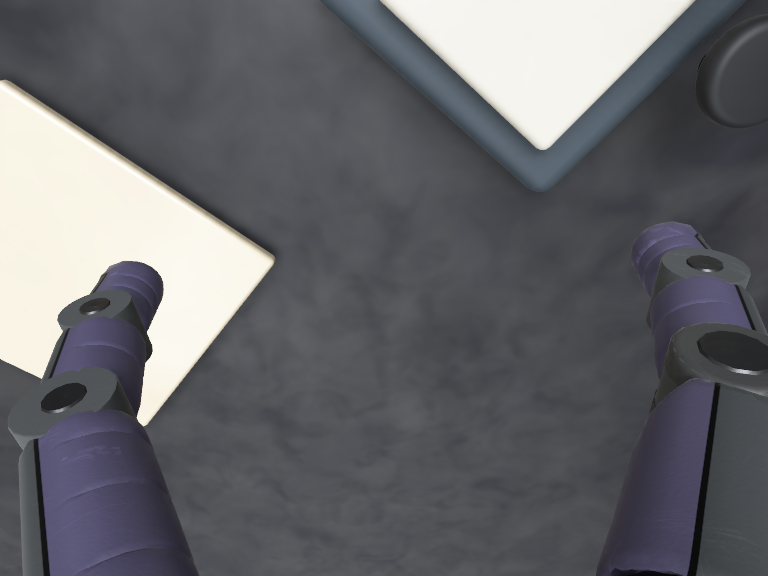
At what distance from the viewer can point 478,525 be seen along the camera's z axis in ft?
1.247

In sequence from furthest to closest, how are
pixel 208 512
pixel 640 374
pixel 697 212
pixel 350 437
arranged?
pixel 208 512 > pixel 350 437 > pixel 640 374 > pixel 697 212

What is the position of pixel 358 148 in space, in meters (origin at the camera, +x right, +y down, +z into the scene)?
(-0.012, -0.065, 0.225)

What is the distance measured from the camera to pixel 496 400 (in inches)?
12.17

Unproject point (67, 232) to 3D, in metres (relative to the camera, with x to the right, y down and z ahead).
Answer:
(-0.158, -0.028, 0.240)

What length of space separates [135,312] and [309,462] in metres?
0.255

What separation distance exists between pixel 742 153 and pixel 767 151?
1.1cm

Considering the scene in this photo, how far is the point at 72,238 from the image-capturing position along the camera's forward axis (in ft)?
0.793

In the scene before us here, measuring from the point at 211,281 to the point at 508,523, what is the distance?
295 millimetres

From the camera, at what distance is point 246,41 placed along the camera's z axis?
0.202m

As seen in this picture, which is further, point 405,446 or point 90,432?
point 405,446

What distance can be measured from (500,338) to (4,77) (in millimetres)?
274

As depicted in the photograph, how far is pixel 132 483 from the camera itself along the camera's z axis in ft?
0.231

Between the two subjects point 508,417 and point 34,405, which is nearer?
point 34,405

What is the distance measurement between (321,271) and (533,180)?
11.7cm

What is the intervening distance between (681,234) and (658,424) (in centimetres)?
6.9

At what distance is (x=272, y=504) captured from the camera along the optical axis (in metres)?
0.368

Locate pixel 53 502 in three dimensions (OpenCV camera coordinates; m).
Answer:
(-0.046, 0.030, 0.067)

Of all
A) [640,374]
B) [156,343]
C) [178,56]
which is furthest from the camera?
[640,374]

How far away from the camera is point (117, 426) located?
0.081 meters

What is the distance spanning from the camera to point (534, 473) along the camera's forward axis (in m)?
0.347

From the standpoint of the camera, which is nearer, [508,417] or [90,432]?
[90,432]

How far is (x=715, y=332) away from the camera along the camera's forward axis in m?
0.085
